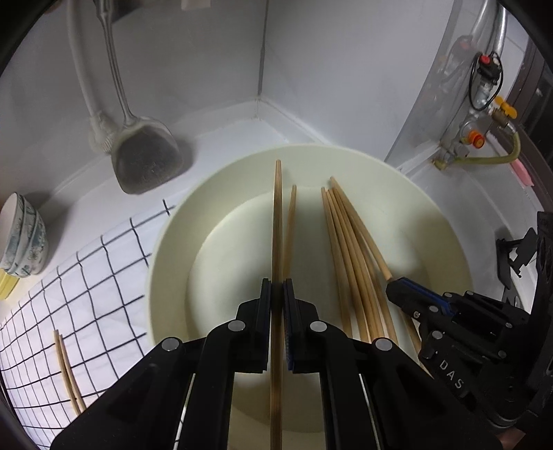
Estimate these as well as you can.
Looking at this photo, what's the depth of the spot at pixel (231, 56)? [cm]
24.6 cm from the camera.

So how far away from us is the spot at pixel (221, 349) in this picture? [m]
Estimated at 0.061 m.

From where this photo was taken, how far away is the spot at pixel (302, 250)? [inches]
I'd say 8.1 in.

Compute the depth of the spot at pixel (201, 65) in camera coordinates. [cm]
The spot at pixel (201, 65) sits about 23.2 cm away.

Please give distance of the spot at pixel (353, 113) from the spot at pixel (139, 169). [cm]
It's about 27.2 cm.

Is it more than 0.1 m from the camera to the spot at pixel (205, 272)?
yes

